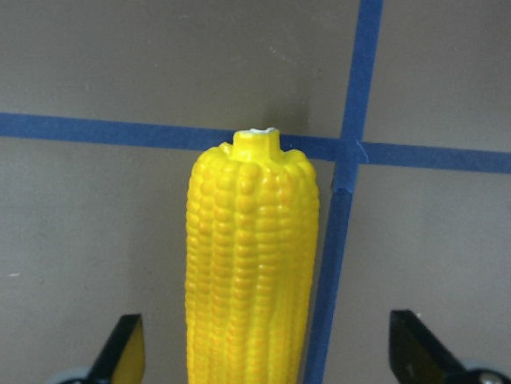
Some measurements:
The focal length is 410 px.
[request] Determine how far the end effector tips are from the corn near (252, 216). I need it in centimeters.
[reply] Approx. 5.2 centimetres
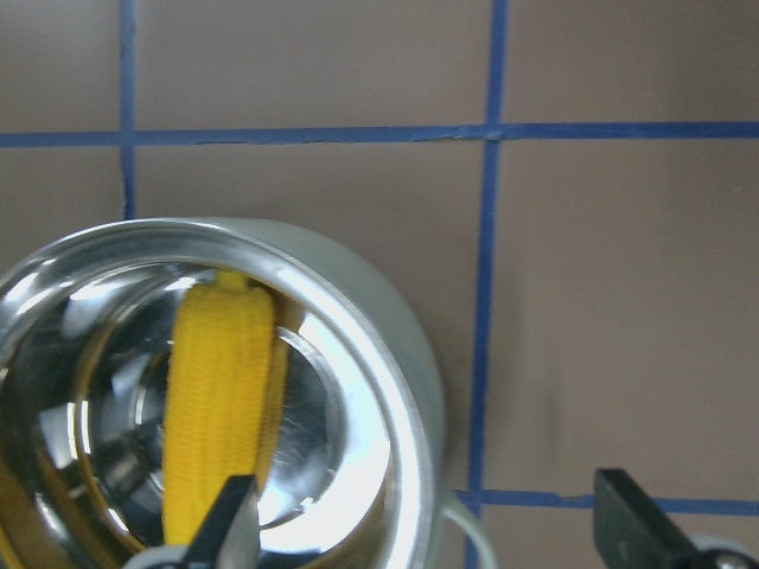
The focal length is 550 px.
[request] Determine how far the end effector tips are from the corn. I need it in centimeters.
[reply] Approx. 14.9 centimetres
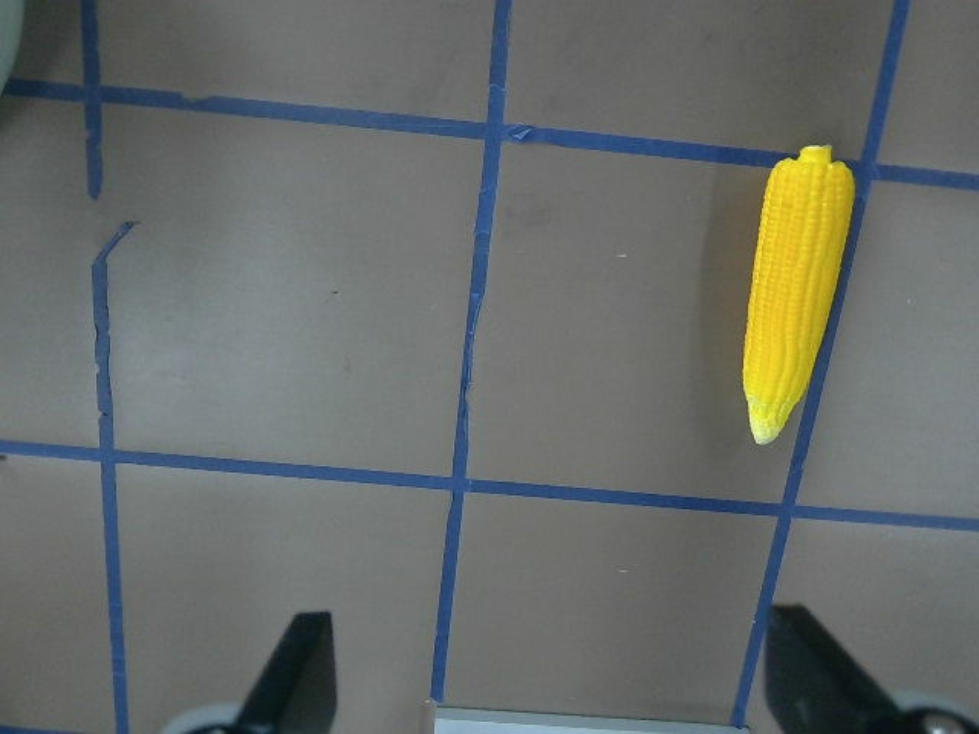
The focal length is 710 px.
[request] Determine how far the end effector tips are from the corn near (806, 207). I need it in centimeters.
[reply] Approx. 33.3 centimetres
